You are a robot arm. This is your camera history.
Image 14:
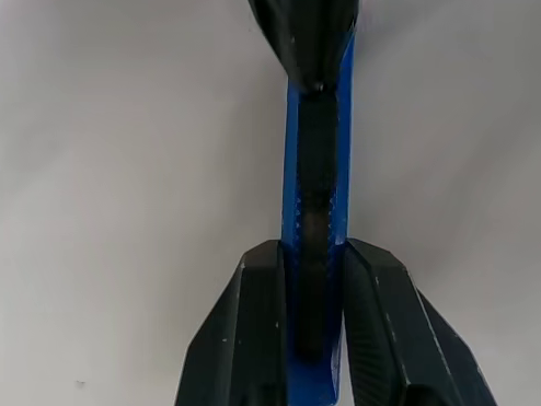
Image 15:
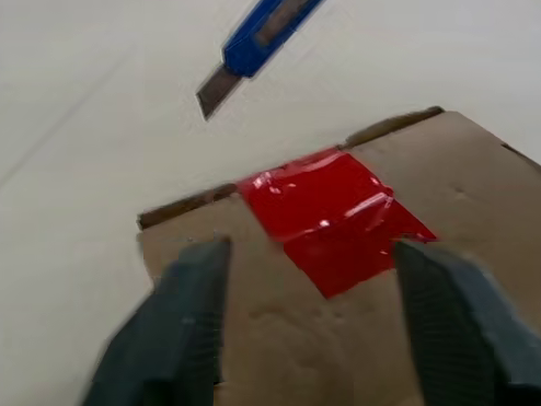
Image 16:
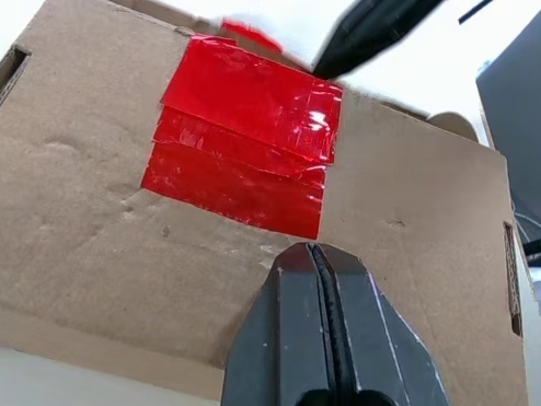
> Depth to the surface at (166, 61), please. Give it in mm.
125 mm
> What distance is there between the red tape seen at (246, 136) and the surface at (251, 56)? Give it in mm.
31 mm
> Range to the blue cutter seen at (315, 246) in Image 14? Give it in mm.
88 mm
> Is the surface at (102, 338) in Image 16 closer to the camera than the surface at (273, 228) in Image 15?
yes
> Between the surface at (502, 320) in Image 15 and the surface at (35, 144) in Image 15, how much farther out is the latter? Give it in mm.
191 mm
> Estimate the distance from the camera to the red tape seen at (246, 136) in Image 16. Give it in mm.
120 mm
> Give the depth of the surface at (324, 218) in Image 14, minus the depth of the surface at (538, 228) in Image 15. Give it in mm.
-40 mm
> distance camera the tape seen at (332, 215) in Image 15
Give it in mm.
134 mm
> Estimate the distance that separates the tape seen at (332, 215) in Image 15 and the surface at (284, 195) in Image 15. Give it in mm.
17 mm
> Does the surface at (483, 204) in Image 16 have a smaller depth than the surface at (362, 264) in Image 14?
no
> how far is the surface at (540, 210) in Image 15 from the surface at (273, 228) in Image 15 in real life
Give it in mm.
85 mm
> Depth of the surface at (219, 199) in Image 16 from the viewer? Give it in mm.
110 mm
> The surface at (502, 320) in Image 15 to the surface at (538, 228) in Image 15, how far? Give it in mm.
82 mm
